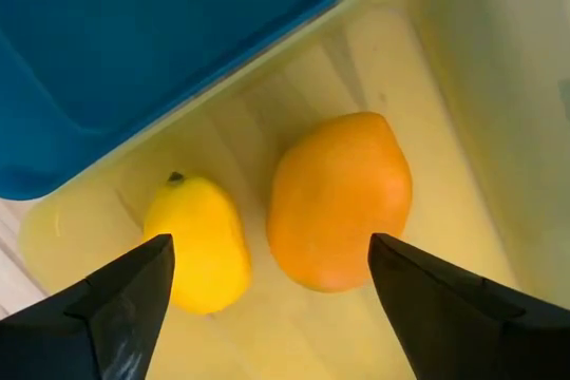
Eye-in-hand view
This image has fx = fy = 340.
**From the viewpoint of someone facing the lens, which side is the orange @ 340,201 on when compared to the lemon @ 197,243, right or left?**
left

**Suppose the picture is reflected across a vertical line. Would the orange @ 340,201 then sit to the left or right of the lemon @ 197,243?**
left

